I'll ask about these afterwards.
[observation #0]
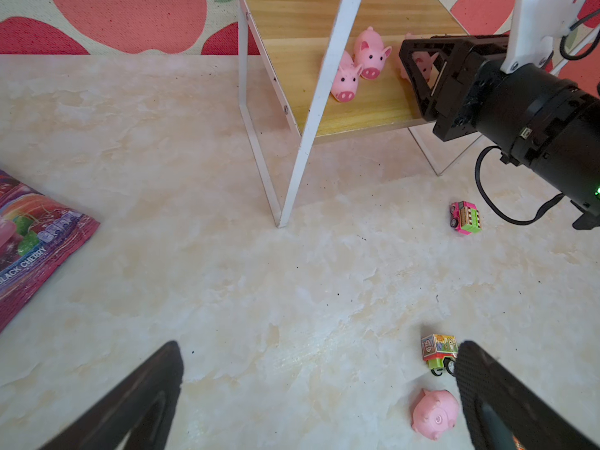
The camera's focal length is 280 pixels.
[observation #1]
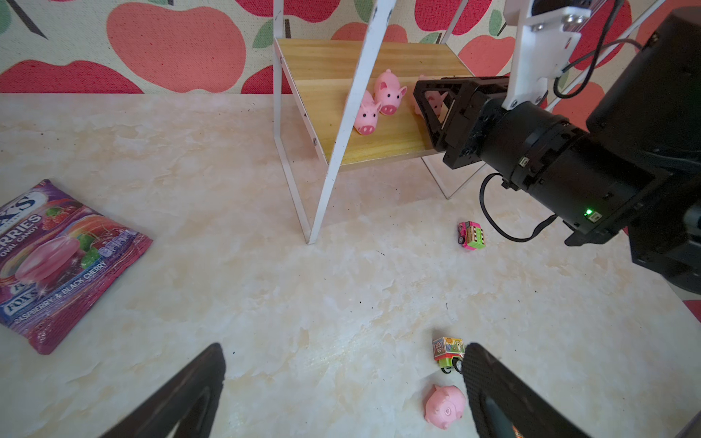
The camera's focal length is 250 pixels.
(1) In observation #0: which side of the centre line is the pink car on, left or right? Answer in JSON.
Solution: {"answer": "right"}
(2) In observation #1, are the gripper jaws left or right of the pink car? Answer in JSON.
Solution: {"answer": "left"}
